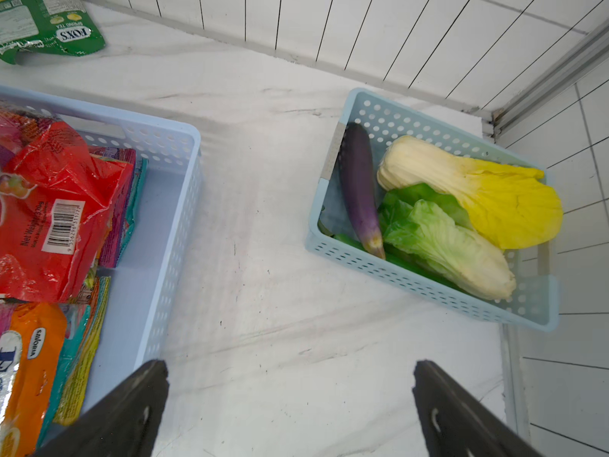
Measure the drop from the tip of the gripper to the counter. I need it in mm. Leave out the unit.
227
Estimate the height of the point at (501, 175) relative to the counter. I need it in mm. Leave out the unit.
96
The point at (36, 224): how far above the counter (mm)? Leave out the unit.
90
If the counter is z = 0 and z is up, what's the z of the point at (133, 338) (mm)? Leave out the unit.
0
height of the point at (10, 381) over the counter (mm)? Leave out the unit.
66
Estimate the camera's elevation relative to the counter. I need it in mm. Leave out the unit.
332
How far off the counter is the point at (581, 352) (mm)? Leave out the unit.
33
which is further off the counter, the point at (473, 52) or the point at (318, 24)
point at (473, 52)
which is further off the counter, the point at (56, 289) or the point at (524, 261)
point at (56, 289)
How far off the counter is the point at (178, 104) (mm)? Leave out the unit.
0
